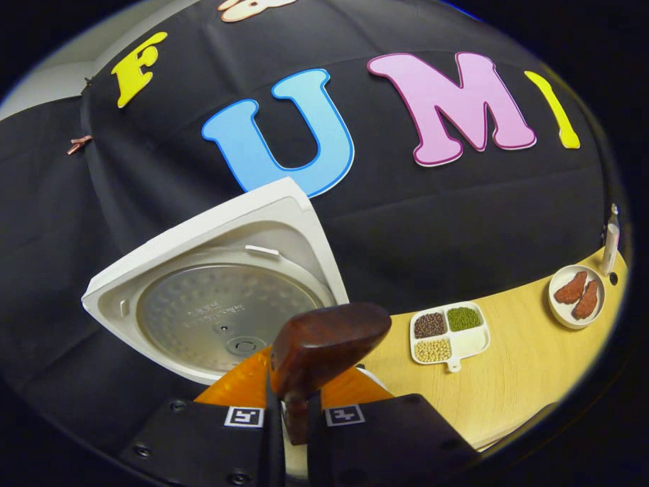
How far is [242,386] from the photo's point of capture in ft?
0.27

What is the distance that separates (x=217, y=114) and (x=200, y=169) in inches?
5.86

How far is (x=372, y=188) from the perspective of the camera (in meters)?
0.46

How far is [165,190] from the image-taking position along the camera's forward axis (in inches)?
16.57

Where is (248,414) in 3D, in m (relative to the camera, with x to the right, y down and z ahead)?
(-0.024, 0.071, 0.057)

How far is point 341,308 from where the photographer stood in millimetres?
71

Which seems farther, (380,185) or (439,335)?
(380,185)

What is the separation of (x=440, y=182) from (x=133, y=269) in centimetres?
51.9

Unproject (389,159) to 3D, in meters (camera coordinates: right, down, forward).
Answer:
(0.137, -0.191, 0.425)

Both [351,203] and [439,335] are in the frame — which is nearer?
[439,335]

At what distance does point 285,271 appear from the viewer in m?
0.16

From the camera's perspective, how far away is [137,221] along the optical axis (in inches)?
16.85

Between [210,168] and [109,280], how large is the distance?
15.81 inches

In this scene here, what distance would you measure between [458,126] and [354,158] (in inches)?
10.15

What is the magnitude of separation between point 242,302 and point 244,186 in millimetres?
360

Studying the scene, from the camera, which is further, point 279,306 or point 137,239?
point 137,239

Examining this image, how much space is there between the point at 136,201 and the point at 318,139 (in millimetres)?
468

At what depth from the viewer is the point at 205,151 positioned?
0.42m

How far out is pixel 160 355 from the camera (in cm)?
16.4

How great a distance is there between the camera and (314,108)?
0.39m

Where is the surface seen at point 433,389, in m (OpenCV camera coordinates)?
(0.197, 0.270, 0.272)
